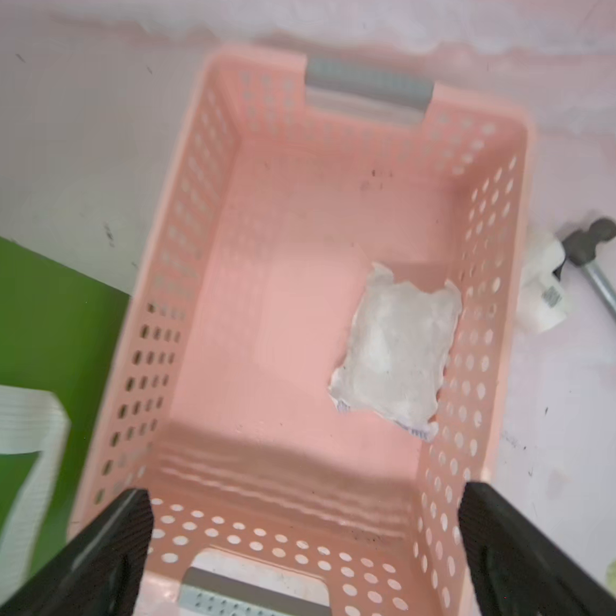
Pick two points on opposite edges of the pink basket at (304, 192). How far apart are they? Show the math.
True span ≈ 21.4 cm
Edge pixels: (135, 289), (505, 385)
Span in pixels = √((505 − 135)² + (385 − 289)²) = 382 px
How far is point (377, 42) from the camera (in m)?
0.323
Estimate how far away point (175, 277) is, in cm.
24.4
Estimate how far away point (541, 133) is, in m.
0.307
